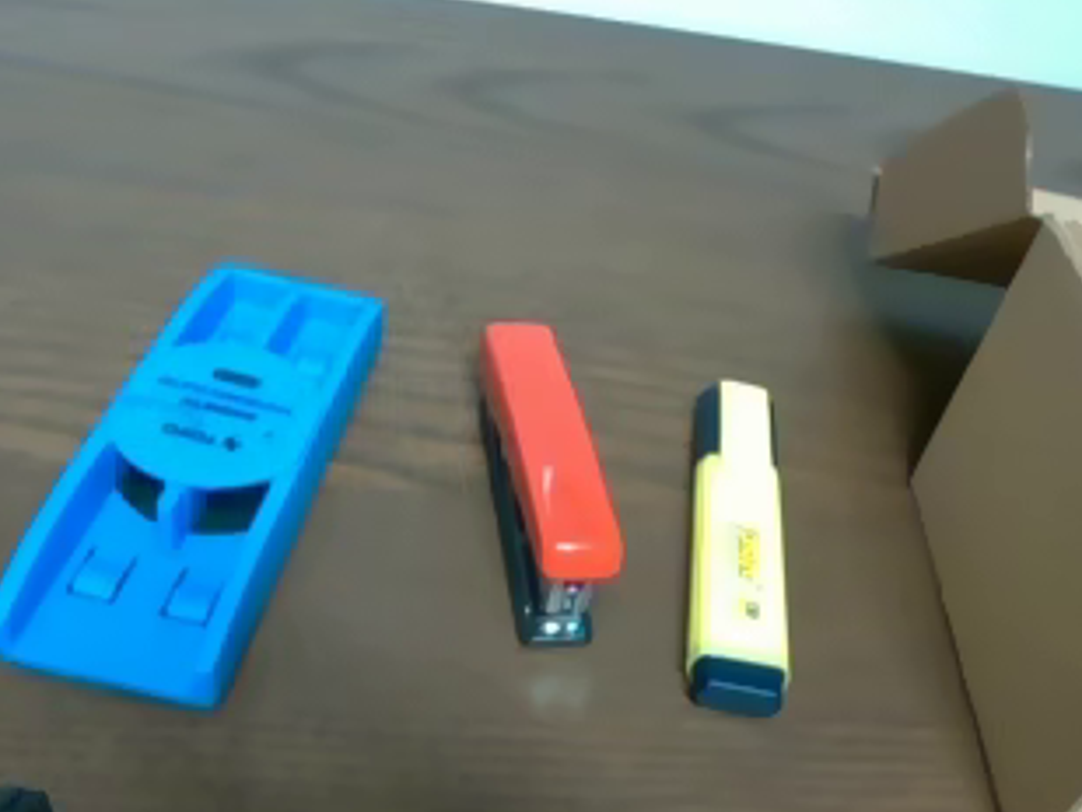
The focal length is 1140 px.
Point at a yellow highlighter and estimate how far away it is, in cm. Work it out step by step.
Location: (737, 575)
Opposite edges: (691, 549), (782, 549)
Apparent span = 782 − 691 = 91 px
True span ≈ 2.5 cm
Distance from the camera = focal length × true span ÷ apparent span = 1140 × 2.5 ÷ 91 = 31.3 cm
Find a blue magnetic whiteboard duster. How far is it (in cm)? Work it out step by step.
Location: (145, 561)
Opposite edges: (91, 433), (294, 527)
Apparent span = √((294 − 91)² + (527 − 433)²) = 224 px
True span ≈ 5.5 cm
Distance from the camera = focal length × true span ÷ apparent span = 1140 × 5.5 ÷ 224 = 28.0 cm
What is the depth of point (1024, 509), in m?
0.285
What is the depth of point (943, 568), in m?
0.330
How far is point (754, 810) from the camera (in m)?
0.267
